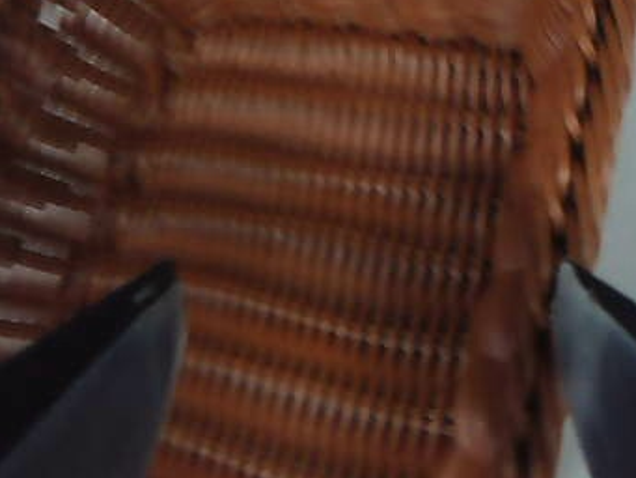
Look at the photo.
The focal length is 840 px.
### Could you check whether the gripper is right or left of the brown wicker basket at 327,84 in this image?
right

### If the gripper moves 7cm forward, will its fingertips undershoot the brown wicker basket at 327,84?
yes

